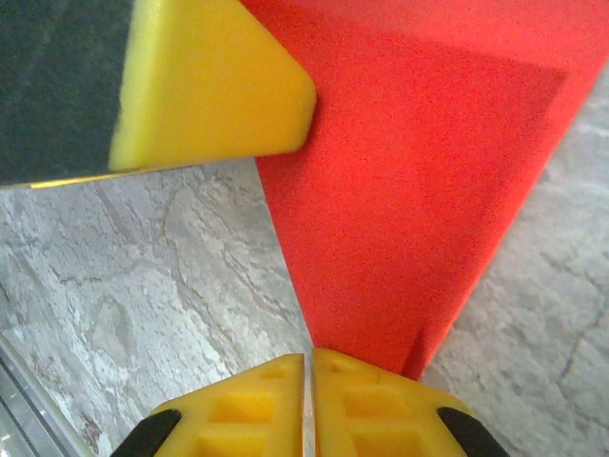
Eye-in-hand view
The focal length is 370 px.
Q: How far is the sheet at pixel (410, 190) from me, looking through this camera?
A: That's 77 mm.
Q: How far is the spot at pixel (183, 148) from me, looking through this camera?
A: That's 61 mm.
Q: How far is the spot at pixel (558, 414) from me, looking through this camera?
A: That's 67 mm.
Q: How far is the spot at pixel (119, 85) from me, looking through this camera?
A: That's 54 mm.
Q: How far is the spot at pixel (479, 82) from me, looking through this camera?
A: That's 68 mm.
